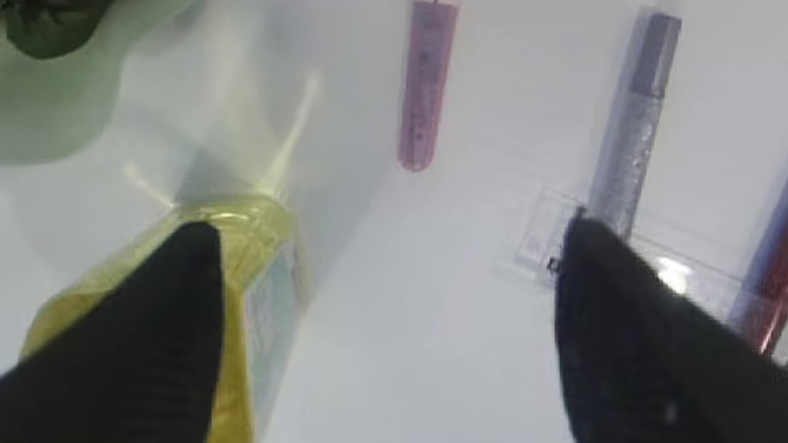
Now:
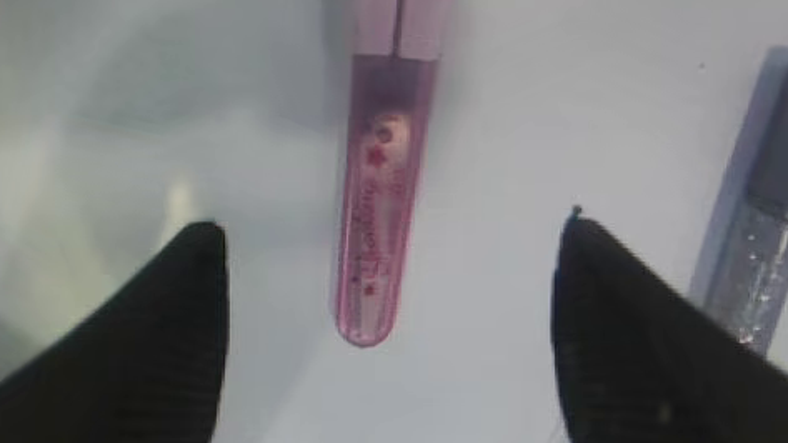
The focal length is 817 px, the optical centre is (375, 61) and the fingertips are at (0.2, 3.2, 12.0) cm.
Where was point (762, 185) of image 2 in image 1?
[639, 81]
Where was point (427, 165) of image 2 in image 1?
[452, 62]
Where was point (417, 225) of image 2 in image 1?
[446, 98]
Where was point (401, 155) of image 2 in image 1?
[437, 57]
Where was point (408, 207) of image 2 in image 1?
[442, 87]
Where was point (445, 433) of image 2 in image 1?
[461, 230]
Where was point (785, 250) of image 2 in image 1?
[652, 113]
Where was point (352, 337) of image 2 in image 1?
[408, 165]
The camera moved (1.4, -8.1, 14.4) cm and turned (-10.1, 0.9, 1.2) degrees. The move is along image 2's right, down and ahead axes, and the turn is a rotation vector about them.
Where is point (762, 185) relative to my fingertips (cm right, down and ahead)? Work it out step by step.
In image 1: (639, 81)
Lens distortion: small
With the camera's turn undone = (639, 81) rotated by (10.1, -0.9, -1.2) degrees = (627, -69)
Disparity in y = -69 - 185 = -254 px
Pixels from centre = -69 - 61 = -130 px
Depth = (focal length × move down - pixels from centre × move ahead) / disparity = (817 × (-8.1) - (-130) × 14.4) / (-254) = (-6617.7 - (-1872)) / (-254) = -4745.7 / (-254) = 18.7 cm
Right of the camera = (x - centre x) × depth / focal length = (762 - 375) × 18.7 / 817 = 8.9 cm
Down from the camera = (y - centre y) × depth / focal length = (185 - 61) × 18.7 / 817 = 2.8 cm
Offset = (right, down, depth) - fingertips = (8.9, 2.8, 18.7) - (0.2, 3.2, 12.0) = (8.7, -0.4, 6.7) cm
Between the fingers? no
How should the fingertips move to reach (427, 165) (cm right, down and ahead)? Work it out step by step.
In image 1: (452, 62)
Lens distortion: small
With the camera's turn undone = (452, 62) rotated by (10.1, -0.9, -1.2) degrees = (439, -85)
Disparity in y = -85 - 165 = -250 px
Pixels from centre = -85 - 61 = -146 px
Depth = (focal length × move down - pixels from centre × move ahead) / disparity = (817 × (-8.1) - (-146) × 14.4) / (-250) = (-6617.7 - (-2102.4)) / (-250) = -4515.3 / (-250) = 18.1 cm
Right of the camera = (x - centre x) × depth / focal length = (427 - 375) × 18.1 / 817 = 1.2 cm
Down from the camera = (y - centre y) × depth / focal length = (165 - 61) × 18.1 / 817 = 2.3 cm
Offset = (right, down, depth) - fingertips = (1.2, 2.3, 18.1) - (0.2, 3.2, 12.0) = (1.0, -0.9, 6.1) cm
Between the fingers? no
